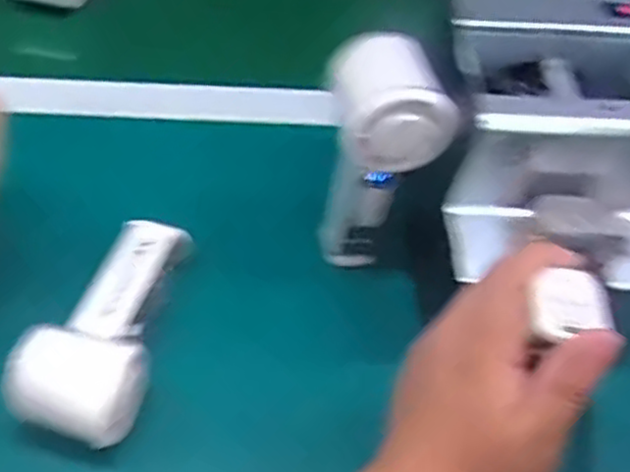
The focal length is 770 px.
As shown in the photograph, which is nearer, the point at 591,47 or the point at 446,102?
the point at 446,102

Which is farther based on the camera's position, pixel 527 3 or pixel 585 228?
pixel 527 3

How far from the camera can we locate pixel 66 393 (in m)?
0.396

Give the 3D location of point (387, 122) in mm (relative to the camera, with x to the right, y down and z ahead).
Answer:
(37, -60, 428)

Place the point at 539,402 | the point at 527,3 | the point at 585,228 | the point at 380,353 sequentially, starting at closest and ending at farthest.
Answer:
the point at 539,402 → the point at 585,228 → the point at 527,3 → the point at 380,353

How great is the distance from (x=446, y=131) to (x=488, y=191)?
0.160 feet

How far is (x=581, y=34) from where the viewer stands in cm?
47.0

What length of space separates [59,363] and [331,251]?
0.204 meters

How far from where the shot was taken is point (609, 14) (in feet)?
1.558

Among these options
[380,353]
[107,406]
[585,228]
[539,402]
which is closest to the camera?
[539,402]

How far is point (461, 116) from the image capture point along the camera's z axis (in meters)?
0.418

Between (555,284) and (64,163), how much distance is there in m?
0.414

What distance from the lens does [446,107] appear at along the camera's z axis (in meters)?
0.415

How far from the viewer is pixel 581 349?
0.312 meters

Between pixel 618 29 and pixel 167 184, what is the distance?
32.7cm

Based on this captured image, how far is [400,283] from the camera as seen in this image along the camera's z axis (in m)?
0.536

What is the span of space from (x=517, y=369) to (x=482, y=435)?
0.031 meters

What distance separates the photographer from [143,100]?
2.094 feet

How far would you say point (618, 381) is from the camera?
50.6 cm

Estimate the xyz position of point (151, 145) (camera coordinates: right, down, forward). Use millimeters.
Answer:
(-129, -71, 605)

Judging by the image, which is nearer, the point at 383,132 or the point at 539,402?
the point at 539,402

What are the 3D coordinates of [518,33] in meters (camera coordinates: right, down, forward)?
(0.113, -0.113, 0.465)

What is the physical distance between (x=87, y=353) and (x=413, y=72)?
0.237 meters
